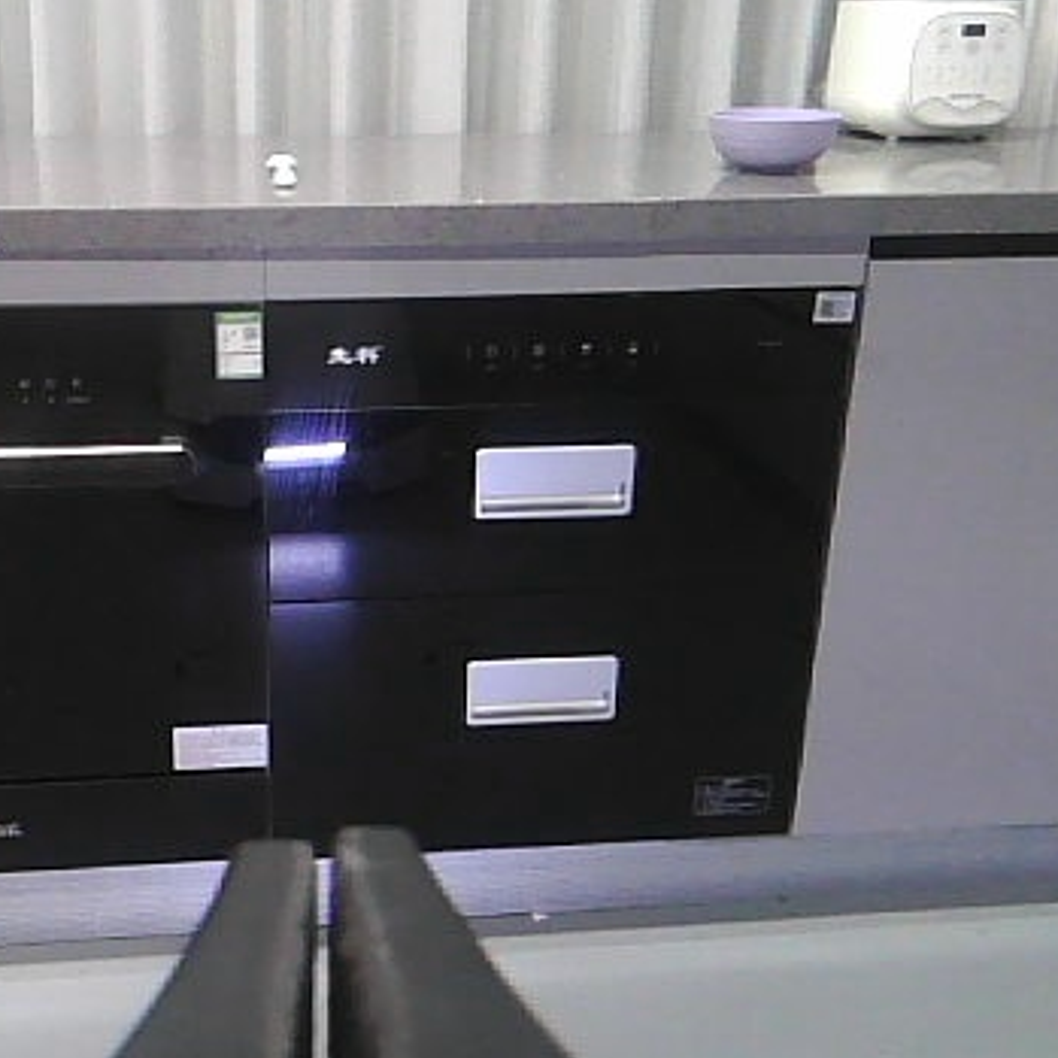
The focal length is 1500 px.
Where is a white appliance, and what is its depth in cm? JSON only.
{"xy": [929, 43], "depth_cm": 177.0}
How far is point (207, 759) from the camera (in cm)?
157.5
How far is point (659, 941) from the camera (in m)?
1.725
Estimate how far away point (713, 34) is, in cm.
201.4
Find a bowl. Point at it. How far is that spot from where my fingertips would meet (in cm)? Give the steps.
Where the fingertips would meet: at (312, 932), depth ≈ 12.0 cm
Bowl: at (759, 137), depth ≈ 156.0 cm
Forward = object depth - fingertip depth = 156.0 - 12.0 = 144.0 cm
Right of the fingertips ≈ 46.4 cm
Down from the fingertips ≈ -46.3 cm
Distance = √(forward² + right² + down²) = √(144.0² + 46.4² + (-46.3)²) = 158.2 cm
